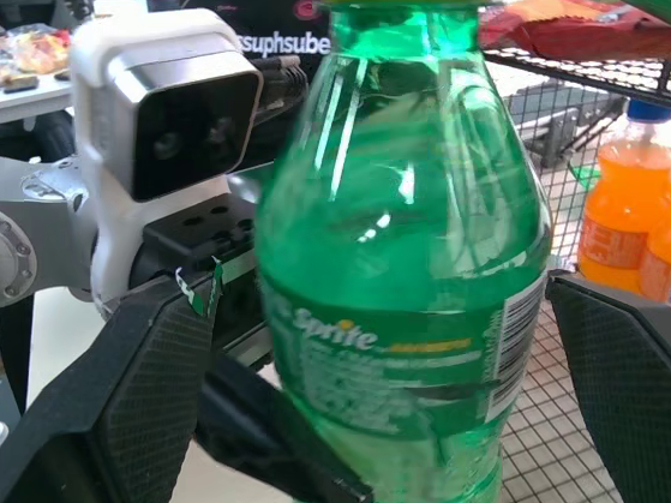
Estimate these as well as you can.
What's the depth to the surface at 433,315?
[A] 7.0 inches
[B] 1.7 inches
[C] 3.4 inches
Answer:
[C]
Let me know how far beyond the surface at 253,354 the surface at 529,455 sits along the viewing direction.
[A] 2.0 inches
[B] 4.3 inches
Answer:
[B]
Answer this for the image: the surface at 567,303 closer to the camera than the surface at 652,297?
[A] No
[B] Yes
Answer:
[B]
Which sits further from the lens, the surface at 226,111 or the surface at 175,399?
[A] the surface at 175,399
[B] the surface at 226,111
Answer:
[B]
Please determine how far apart the surface at 226,111 and the surface at 433,315 are.
[A] 1.6 inches
[B] 3.3 inches
[C] 2.3 inches
[D] 1.1 inches
Answer:
[B]
